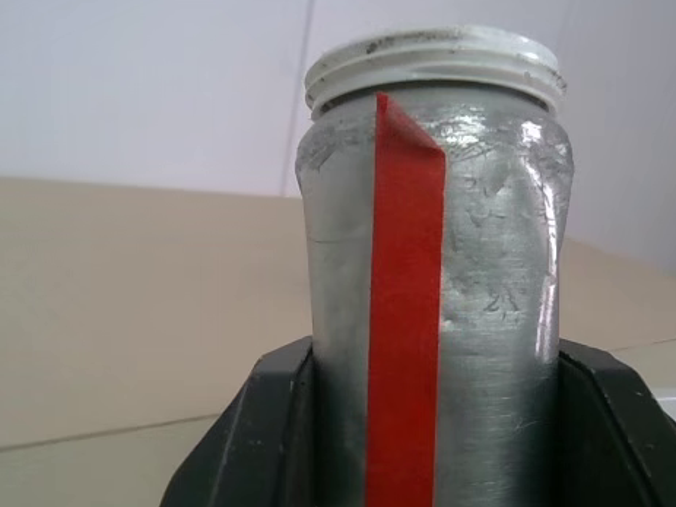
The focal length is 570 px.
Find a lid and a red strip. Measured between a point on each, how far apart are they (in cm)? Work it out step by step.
Lid: at (456, 53), depth ≈ 7.5 cm
Red strip: at (408, 158), depth ≈ 7.3 cm
Difference in the image plane ≈ 1.6 cm
Depth difference = 7.5 − 7.3 = 0.2 cm
Distance = √(difference in the image plane² + depth difference²) = √(1.6² + 0.2²) = 1.6 cm
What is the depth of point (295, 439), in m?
0.069
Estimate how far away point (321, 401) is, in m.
0.083
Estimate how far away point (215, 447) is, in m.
0.068
